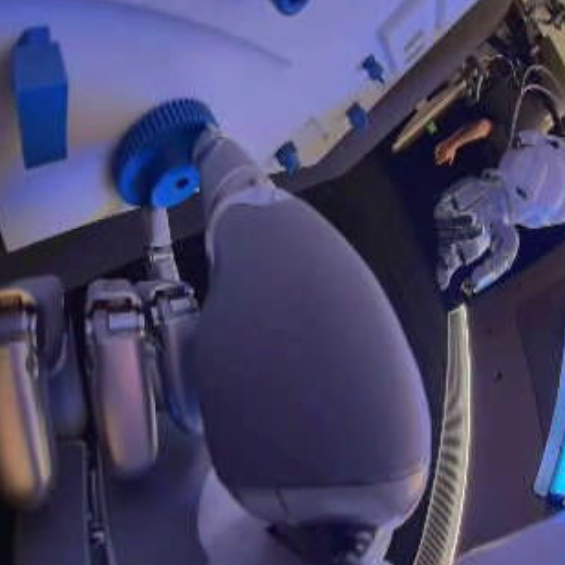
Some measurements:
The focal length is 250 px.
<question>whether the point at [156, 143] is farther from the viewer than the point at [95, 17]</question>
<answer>yes</answer>
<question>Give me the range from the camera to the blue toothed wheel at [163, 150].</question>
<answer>~0.092m</answer>
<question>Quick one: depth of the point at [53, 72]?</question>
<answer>~0.029m</answer>
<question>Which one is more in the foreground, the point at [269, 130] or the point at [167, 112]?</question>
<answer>the point at [167, 112]</answer>
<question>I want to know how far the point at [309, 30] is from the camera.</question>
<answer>~0.096m</answer>
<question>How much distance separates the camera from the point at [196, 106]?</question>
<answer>~0.093m</answer>
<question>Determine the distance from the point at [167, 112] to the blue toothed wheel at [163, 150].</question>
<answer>~0.015m</answer>
